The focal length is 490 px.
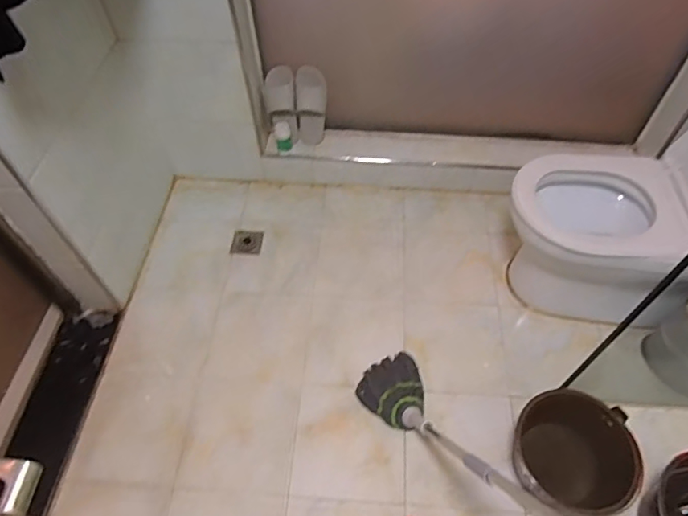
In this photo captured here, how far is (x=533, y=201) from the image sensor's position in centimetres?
125.4

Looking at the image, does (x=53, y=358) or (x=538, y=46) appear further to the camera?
(x=538, y=46)

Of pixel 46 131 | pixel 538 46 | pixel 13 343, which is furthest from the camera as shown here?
pixel 538 46

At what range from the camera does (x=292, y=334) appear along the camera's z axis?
1484mm

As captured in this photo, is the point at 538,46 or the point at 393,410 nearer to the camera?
the point at 393,410

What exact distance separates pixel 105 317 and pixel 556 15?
5.892 ft

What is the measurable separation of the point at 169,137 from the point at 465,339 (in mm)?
1194

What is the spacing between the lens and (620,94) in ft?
5.503

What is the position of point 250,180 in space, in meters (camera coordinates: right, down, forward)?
(-0.360, -0.298, 1.868)

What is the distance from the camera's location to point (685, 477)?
1110 mm

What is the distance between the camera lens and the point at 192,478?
4.146 feet

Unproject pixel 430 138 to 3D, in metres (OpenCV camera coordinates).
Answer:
(0.320, -0.442, 1.800)

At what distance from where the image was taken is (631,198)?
1346mm

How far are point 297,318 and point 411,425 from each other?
47.0 centimetres

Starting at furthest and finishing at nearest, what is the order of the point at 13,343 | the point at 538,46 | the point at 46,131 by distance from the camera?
the point at 538,46, the point at 13,343, the point at 46,131

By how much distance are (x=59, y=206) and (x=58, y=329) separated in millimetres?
480

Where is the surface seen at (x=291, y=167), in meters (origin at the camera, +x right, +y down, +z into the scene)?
(-0.198, -0.339, 1.822)

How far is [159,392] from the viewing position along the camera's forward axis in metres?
1.402

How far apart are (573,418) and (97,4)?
165.8 centimetres

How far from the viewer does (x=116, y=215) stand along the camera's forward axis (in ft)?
4.934

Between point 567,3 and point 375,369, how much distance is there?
1.352 meters

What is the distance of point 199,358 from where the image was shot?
4.803 ft

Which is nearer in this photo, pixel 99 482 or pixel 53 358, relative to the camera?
pixel 99 482
